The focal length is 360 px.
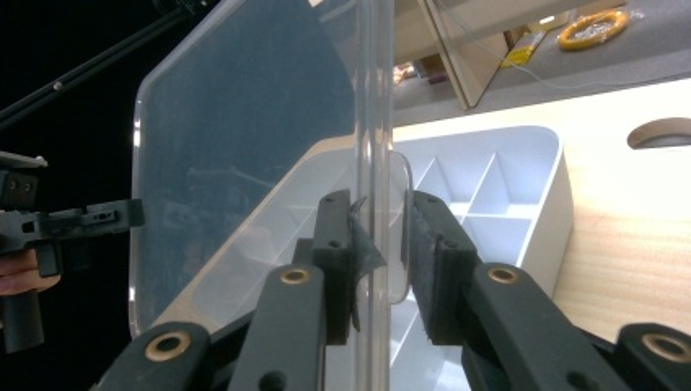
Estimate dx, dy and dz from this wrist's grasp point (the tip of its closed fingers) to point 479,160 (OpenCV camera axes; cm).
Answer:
(11.4, -3.8, 21.0)

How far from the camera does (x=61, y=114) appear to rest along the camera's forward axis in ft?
3.536

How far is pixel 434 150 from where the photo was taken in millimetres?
344

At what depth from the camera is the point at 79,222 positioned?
0.945ft

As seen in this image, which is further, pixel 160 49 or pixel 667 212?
pixel 160 49

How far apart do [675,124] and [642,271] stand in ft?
0.503

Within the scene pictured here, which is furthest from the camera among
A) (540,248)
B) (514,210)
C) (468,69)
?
(468,69)

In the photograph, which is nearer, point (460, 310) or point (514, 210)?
point (460, 310)

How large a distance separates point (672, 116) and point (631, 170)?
6.8 cm

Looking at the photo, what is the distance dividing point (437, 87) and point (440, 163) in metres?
1.850

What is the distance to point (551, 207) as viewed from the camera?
0.753ft

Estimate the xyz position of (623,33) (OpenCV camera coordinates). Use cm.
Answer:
(111.9, -65.1, 141.3)

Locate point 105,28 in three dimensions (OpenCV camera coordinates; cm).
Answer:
(-75.1, -52.2, 110.1)

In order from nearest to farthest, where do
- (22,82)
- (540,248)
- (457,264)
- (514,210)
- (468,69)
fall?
(457,264)
(540,248)
(514,210)
(22,82)
(468,69)

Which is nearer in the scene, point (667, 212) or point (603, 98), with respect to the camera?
point (667, 212)

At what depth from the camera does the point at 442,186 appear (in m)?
0.353

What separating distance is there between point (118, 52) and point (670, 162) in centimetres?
135.7

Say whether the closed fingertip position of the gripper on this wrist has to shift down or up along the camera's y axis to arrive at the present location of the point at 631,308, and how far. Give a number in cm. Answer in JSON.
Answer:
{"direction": "down", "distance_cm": 6.5}

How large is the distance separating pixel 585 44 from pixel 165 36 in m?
1.653

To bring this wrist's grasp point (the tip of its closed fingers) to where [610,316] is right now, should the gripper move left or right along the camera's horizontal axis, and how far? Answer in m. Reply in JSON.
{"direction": "right", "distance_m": 0.159}

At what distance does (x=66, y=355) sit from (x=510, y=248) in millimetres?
1283

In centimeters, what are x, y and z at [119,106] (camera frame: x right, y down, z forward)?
(-73.7, -29.0, 115.2)

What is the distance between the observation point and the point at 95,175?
45.00 inches

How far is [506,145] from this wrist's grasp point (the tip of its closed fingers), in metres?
0.231

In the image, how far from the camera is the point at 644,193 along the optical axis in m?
0.269

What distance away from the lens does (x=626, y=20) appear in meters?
1.458

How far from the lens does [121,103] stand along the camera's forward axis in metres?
1.152
